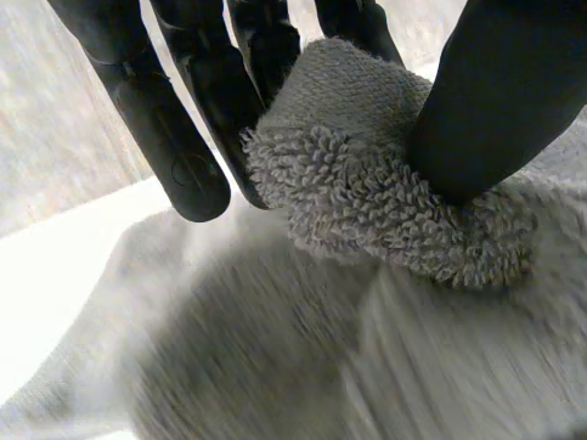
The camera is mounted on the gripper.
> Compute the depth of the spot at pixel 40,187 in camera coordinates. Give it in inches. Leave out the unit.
23.7
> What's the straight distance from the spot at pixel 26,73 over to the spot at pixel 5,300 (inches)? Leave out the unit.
12.7
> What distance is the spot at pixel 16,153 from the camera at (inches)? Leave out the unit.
23.0
